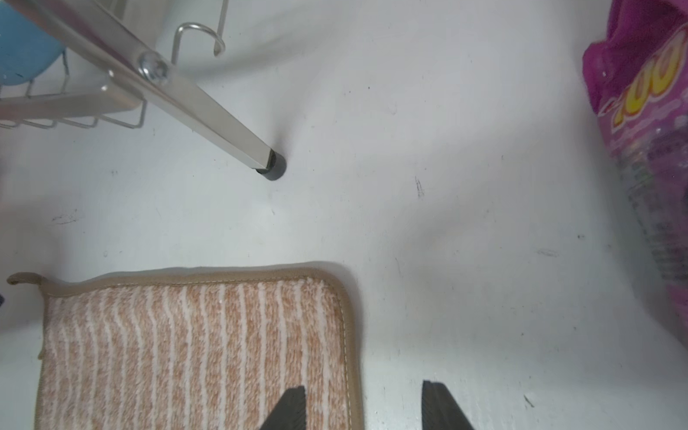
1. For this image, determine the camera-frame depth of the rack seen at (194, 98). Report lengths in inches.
Looks like 4.5 in.
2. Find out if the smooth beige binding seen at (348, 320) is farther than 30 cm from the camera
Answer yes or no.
No
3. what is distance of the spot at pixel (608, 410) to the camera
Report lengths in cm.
I'd say 12.1 cm.
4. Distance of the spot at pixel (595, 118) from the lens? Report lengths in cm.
That's 14.0 cm.
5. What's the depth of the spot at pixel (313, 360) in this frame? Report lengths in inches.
That's 6.1 in.
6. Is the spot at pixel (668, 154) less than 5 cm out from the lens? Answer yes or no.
No
